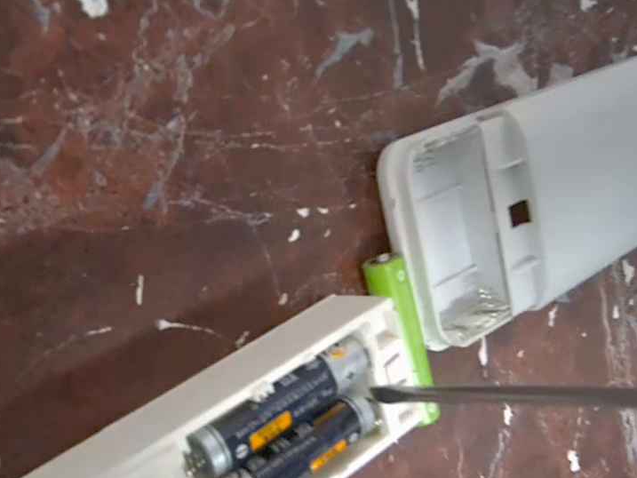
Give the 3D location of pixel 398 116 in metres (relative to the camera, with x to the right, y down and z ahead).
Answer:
(0.019, -0.029, 0.174)

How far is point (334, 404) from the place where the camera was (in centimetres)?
13.0

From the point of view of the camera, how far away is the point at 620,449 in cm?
24.1

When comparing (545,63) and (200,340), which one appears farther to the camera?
(545,63)

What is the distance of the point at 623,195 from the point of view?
207mm

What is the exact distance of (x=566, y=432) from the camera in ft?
0.722

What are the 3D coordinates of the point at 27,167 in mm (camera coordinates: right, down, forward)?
(-56, -13, 109)

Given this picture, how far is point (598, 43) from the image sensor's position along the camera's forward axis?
0.236 m

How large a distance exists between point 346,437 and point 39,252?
0.241 feet

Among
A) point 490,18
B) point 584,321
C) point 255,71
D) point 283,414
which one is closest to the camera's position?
point 283,414

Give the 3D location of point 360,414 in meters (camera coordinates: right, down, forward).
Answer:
(0.008, 0.036, 0.131)

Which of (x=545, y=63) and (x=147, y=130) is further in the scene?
(x=545, y=63)

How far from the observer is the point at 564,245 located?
18.8cm

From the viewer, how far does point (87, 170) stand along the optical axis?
116mm

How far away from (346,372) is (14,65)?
8.8 cm

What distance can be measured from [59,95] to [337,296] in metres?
0.077

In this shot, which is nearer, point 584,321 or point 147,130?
point 147,130

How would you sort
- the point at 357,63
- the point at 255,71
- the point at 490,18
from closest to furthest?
the point at 255,71 → the point at 357,63 → the point at 490,18

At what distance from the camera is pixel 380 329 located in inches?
5.47

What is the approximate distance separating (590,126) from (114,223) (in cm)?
14.2

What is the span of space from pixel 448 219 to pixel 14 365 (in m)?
0.115

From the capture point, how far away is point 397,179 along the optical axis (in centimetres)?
16.3

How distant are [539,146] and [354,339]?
81 mm
